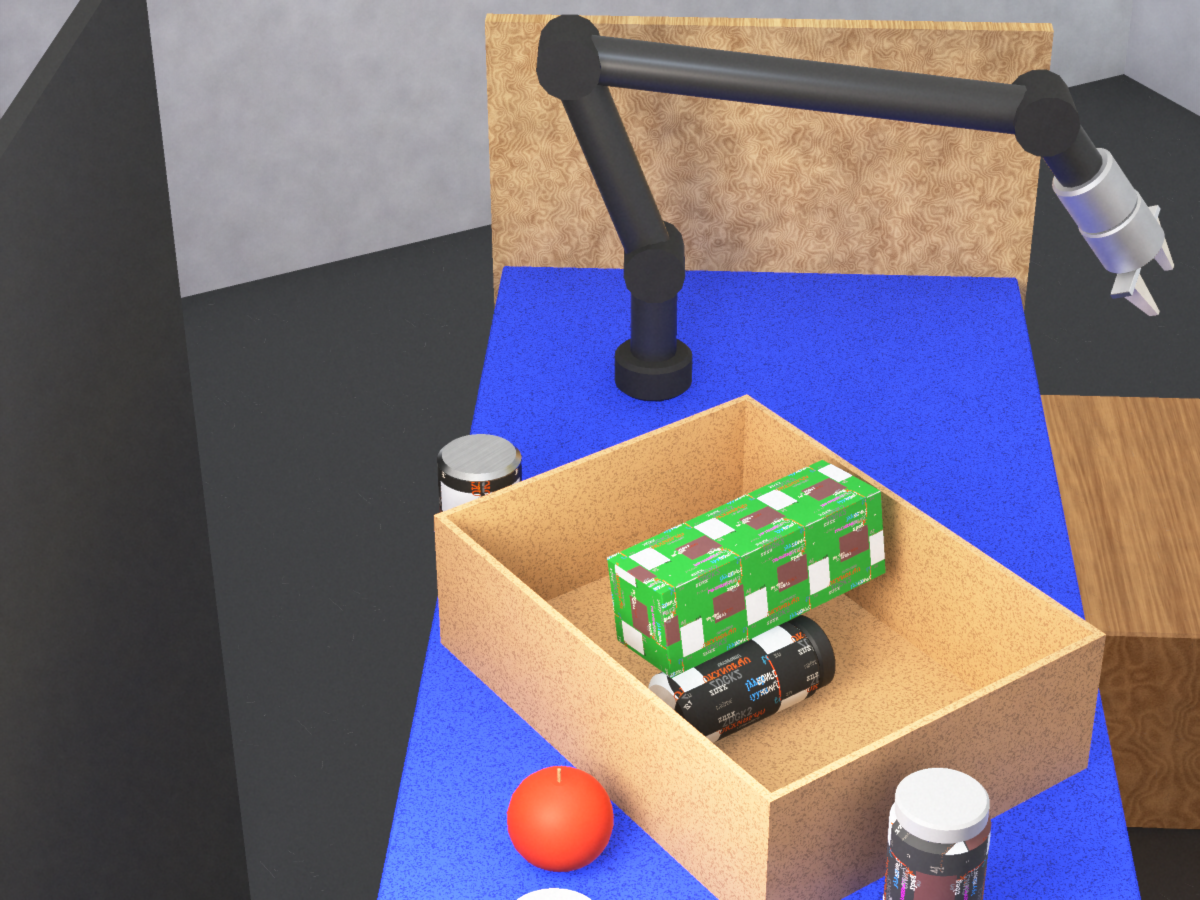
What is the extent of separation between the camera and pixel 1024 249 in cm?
228.6

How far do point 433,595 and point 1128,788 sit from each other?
1068 mm

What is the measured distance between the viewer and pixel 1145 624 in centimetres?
286.1

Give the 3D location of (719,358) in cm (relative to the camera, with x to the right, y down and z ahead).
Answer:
(11.2, -8.6, 217.1)

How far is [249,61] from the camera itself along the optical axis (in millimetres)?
4082

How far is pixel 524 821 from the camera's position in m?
1.550

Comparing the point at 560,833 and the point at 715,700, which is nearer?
the point at 560,833

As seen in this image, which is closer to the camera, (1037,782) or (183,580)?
(1037,782)

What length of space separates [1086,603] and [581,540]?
1.239 meters

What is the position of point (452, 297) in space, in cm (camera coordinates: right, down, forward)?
(-27.0, -28.0, 424.1)

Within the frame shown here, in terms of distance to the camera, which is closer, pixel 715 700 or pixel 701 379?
pixel 715 700

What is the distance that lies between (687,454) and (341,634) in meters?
1.600

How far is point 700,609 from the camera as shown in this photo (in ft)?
5.416

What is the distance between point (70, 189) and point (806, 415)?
2.216 feet

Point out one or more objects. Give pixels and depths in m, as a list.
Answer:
- box (746, 567): 1.663 m

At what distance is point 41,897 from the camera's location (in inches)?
76.79

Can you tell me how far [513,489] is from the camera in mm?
1766

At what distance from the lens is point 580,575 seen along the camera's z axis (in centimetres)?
185.2
